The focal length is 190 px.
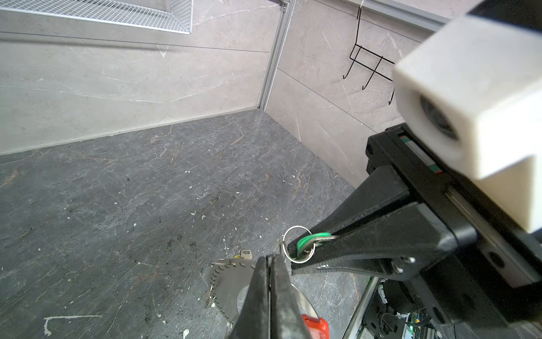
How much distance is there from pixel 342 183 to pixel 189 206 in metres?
0.518

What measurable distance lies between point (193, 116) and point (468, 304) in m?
0.764

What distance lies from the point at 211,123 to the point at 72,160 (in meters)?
0.391

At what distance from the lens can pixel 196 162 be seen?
0.563m

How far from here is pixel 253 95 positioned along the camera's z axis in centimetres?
90.1

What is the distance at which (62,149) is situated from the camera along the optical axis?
1.520ft

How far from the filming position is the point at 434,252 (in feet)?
0.278

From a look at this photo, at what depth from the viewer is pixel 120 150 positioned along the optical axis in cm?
51.1

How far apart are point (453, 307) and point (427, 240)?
0.052 metres

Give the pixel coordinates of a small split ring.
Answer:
[299,243]

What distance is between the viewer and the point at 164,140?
586 mm

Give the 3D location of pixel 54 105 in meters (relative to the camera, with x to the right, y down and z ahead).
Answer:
(-0.510, -0.120, 0.445)

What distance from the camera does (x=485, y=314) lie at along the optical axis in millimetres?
88

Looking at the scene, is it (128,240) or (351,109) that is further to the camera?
(351,109)

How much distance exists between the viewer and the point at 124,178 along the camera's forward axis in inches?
17.95

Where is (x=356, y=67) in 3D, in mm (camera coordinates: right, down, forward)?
(290, -293, 641)

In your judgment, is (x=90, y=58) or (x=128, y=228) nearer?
(x=128, y=228)

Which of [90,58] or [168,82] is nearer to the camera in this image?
[90,58]
